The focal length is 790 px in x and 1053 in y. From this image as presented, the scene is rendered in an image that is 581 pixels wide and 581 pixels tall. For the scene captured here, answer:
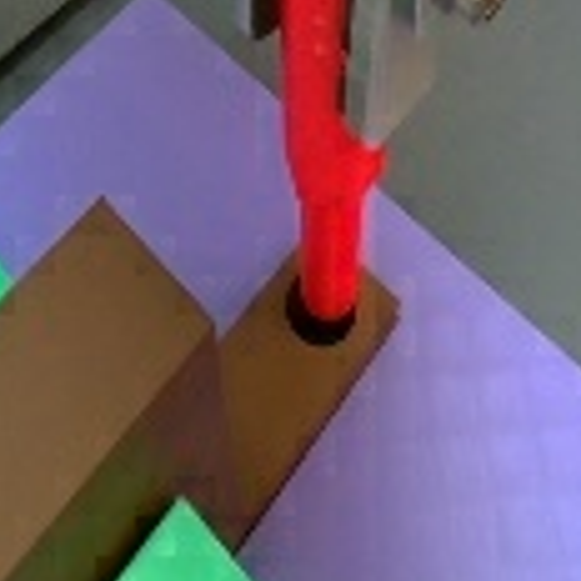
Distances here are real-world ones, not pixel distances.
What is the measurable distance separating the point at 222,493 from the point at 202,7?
0.220 meters

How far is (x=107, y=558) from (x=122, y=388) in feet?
0.091

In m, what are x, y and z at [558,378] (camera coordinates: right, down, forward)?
(0.071, 0.017, 0.212)

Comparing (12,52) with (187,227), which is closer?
(187,227)

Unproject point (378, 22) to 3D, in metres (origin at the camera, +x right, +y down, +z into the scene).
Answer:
(0.013, -0.030, 0.117)

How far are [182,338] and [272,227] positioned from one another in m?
0.107

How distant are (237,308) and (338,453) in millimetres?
43

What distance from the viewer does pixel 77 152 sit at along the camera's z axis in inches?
9.70

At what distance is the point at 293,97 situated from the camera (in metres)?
0.152

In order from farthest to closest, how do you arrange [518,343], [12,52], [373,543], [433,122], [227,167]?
[12,52] → [433,122] → [227,167] → [518,343] → [373,543]

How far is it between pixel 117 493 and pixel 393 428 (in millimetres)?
94

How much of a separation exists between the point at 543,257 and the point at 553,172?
0.031m

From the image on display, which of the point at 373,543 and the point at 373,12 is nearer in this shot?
the point at 373,12

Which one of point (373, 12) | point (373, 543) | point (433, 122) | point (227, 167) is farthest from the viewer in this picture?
point (433, 122)

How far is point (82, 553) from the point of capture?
13.0 centimetres

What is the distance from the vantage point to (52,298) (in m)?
0.133

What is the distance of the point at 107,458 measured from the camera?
0.123 meters

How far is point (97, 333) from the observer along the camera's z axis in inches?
5.10

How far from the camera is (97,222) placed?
0.454 ft

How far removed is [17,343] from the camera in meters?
0.129

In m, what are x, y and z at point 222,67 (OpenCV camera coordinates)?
(-0.023, -0.056, 0.260)

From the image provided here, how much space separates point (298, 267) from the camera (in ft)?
0.717
